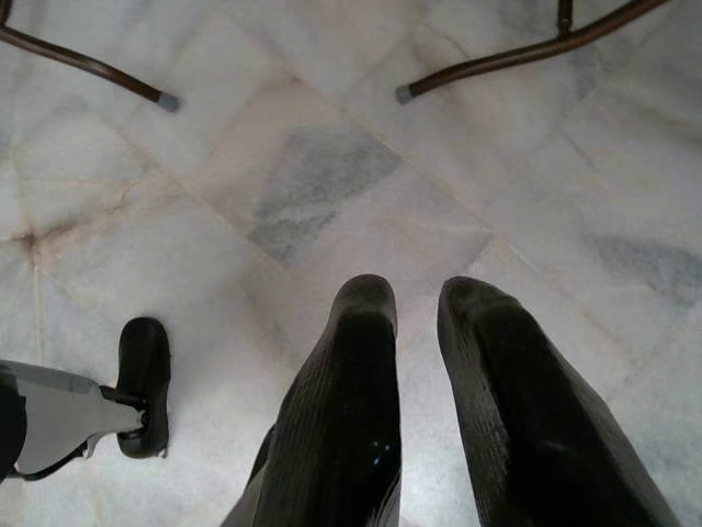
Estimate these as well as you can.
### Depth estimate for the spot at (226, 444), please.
63.7cm

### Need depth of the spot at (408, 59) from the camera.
71.5cm

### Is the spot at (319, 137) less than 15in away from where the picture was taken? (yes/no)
no

